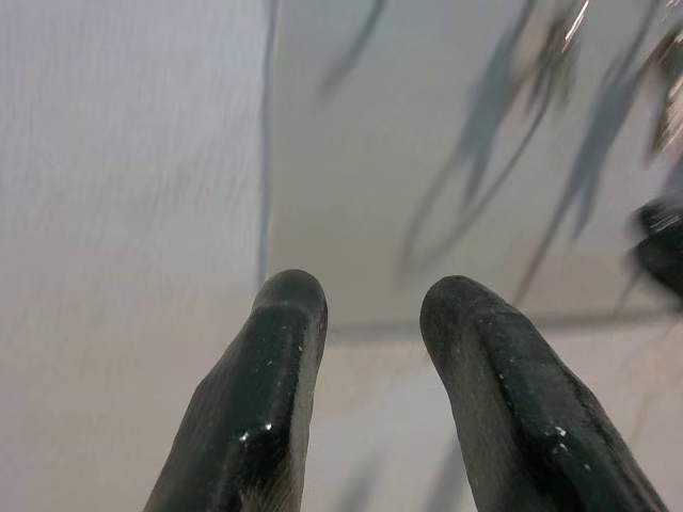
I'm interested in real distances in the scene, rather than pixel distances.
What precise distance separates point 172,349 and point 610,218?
22.9 cm

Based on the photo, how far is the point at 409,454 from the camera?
265mm

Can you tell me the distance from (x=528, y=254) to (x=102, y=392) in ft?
0.712

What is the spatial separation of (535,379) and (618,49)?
192 mm

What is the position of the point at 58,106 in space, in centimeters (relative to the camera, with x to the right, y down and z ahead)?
(-10.2, -5.2, 15.2)

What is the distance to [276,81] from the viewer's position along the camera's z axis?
165 millimetres

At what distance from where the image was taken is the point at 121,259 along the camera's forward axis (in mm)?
178

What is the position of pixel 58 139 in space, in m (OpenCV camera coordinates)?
(-0.104, -0.042, 0.156)

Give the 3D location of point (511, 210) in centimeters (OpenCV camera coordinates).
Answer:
(8.0, -2.1, 21.1)

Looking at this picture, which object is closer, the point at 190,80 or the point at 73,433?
the point at 190,80

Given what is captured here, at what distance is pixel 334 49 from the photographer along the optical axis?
0.165 m

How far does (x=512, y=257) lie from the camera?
0.222 meters

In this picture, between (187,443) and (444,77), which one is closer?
(187,443)

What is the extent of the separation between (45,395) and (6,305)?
46mm

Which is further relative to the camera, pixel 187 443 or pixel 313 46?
pixel 313 46

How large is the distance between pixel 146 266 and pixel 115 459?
0.108 m

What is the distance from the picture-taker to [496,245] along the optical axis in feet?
0.712

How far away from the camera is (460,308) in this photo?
8.4cm

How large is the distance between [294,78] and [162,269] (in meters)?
0.095

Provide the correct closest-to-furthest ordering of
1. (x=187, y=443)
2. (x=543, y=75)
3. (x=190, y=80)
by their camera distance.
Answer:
(x=187, y=443) < (x=190, y=80) < (x=543, y=75)

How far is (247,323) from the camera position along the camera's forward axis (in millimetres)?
76

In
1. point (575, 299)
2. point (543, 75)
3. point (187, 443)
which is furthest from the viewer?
point (575, 299)

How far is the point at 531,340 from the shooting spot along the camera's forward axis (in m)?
0.070
